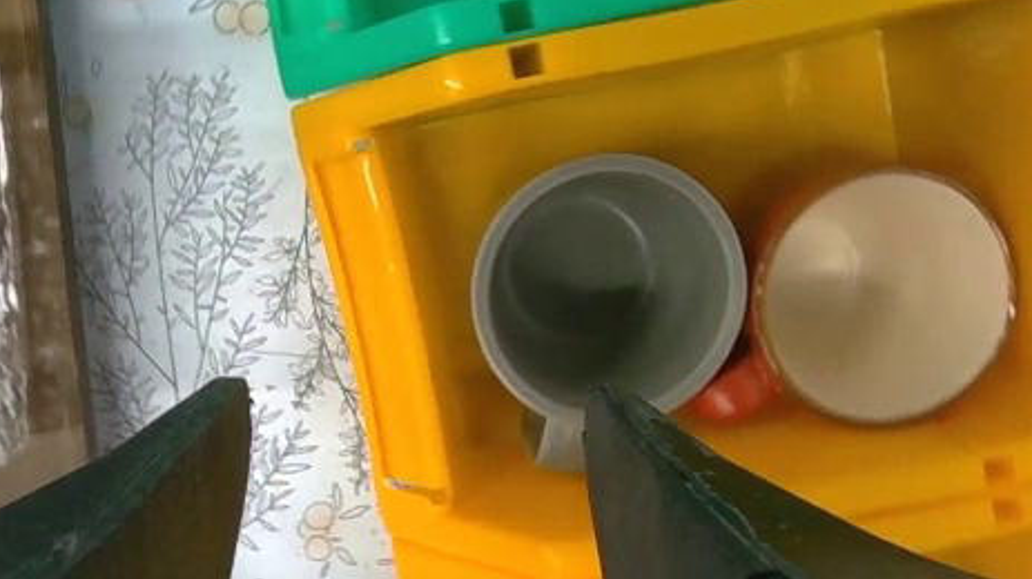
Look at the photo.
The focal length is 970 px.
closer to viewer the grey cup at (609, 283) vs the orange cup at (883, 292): the orange cup
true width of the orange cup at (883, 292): 0.063 m
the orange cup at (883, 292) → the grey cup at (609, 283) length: 0.072 m
